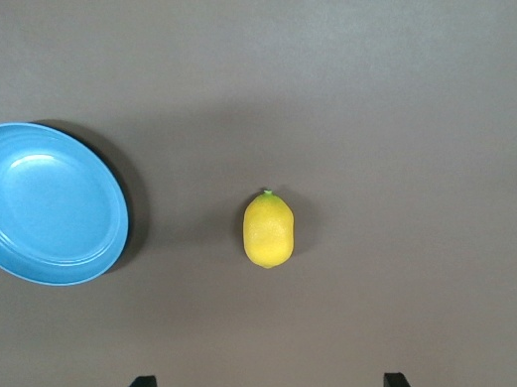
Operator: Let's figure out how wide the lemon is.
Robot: 56 mm
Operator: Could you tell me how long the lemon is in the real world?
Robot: 90 mm
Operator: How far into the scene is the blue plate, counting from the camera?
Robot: 468 mm
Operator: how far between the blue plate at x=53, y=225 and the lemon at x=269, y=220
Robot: 274 mm
